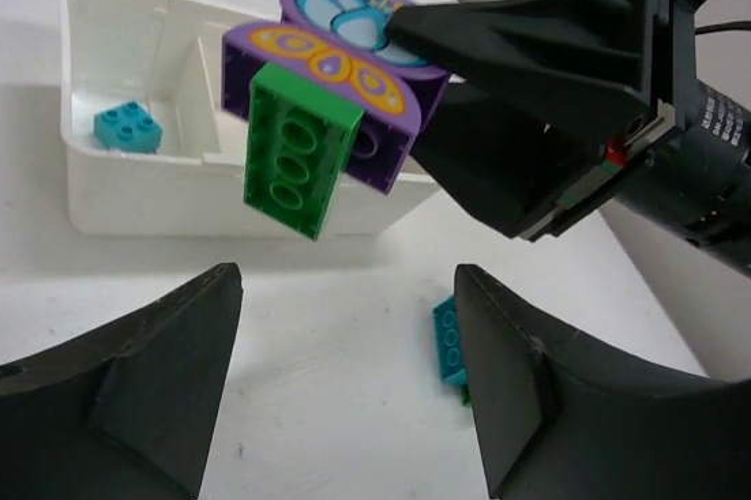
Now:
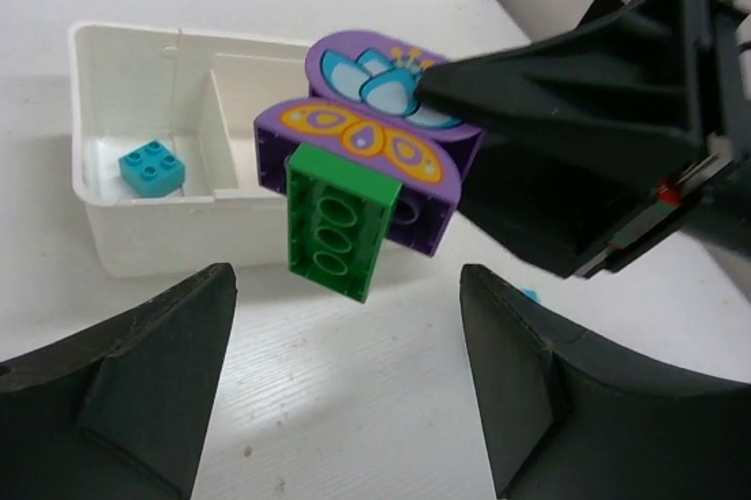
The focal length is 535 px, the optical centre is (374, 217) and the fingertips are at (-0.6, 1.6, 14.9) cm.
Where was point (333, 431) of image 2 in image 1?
[291, 402]
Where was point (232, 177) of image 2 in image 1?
[214, 145]
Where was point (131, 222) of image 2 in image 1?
[114, 177]
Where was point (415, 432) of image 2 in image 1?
[368, 408]
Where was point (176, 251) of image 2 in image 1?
[152, 212]
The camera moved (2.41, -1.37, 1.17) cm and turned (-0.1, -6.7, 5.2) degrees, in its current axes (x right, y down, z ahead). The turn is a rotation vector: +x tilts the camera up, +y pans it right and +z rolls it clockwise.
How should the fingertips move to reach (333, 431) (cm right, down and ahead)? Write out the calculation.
Same point in image 1: (291, 402)
Lens distortion: small
With the camera's turn undone = (291, 402) rotated by (0.1, 6.7, -5.2) degrees = (371, 403)
Disparity in x = 371 - 333 = 38 px
Pixels from centre = 371 - 374 = -3 px
Depth = (focal length × move right - pixels from centre × move ahead) / disparity = (535 × 2.41 - (-3) × 1.17) / 38 = (1289.35 - (-3.51)) / 38 = 1292.86 / 38 = 34.0 cm
Right of the camera = (x - centre x) × depth / focal length = (333 - 374) × 34.0 / 535 = -2.6 cm
Down from the camera = (y - centre y) × depth / focal length = (431 - 217) × 34.0 / 535 = 13.6 cm
Offset = (right, down, depth) - fingertips = (-2.6, 13.6, 34.0) - (-0.6, 1.6, 14.9) = (-2.0, 12.0, 19.1) cm
Is that point where the fingertips would close? no
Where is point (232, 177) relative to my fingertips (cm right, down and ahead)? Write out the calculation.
Same point in image 1: (214, 145)
Lens distortion: small
With the camera's turn undone = (214, 145) rotated by (0.1, 6.7, -5.2) degrees = (274, 158)
Disparity in x = 274 - 232 = 42 px
Pixels from centre = 274 - 374 = -100 px
Depth = (focal length × move right - pixels from centre × move ahead) / disparity = (535 × 2.41 - (-100) × 1.17) / 42 = (1289.35 - (-117)) / 42 = 1406.35 / 42 = 33.5 cm
Right of the camera = (x - centre x) × depth / focal length = (232 - 374) × 33.5 / 535 = -8.9 cm
Down from the camera = (y - centre y) × depth / focal length = (177 - 217) × 33.5 / 535 = -2.5 cm
Offset = (right, down, depth) - fingertips = (-8.9, -2.5, 33.5) - (-0.6, 1.6, 14.9) = (-8.3, -4.1, 18.6) cm
Is that point where the fingertips would close? no
